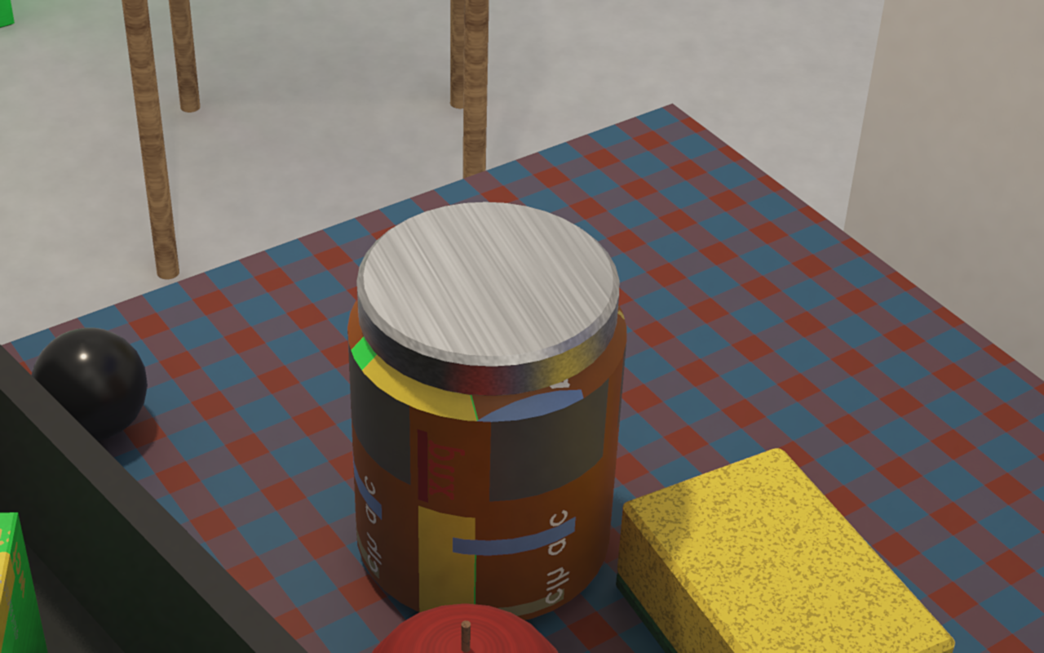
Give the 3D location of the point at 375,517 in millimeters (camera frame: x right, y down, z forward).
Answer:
(-46, 59, 556)

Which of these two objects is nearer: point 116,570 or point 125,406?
point 116,570

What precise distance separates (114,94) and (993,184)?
1.871 m

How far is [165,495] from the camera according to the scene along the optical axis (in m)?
0.612

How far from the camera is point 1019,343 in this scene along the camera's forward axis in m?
0.885

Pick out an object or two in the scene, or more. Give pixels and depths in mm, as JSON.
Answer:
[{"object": "ball", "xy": [94, 379], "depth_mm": 606}]

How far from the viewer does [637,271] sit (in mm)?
716

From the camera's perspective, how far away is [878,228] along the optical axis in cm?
94.6

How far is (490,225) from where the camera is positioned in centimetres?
54.6

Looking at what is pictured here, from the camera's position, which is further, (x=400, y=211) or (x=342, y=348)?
(x=400, y=211)

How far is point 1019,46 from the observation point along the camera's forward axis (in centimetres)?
81.6

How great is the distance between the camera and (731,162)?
0.778m

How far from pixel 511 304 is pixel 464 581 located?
0.093 metres

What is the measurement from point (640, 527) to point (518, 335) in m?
0.086

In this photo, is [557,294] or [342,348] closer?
[557,294]

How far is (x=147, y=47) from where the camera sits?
2002mm

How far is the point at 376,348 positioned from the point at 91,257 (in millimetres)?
1794

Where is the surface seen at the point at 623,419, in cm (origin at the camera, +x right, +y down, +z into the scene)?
(3.7, 3.4, 64.8)
